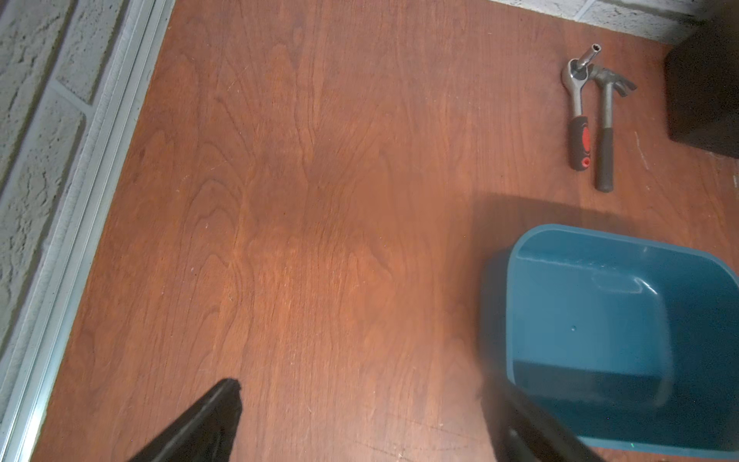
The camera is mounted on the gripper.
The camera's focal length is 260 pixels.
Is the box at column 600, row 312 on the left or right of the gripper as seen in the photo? Easy: right.
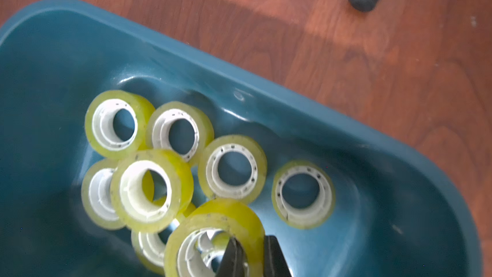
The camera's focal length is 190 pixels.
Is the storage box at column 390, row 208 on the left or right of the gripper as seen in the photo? Easy: right.
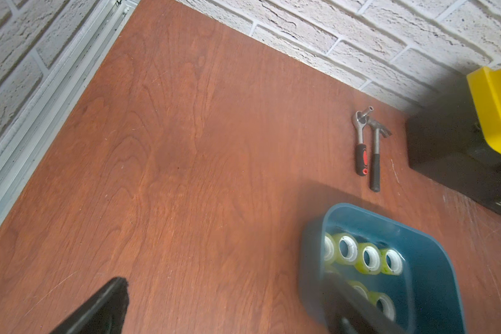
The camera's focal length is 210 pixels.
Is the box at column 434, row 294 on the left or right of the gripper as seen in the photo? Easy: right.
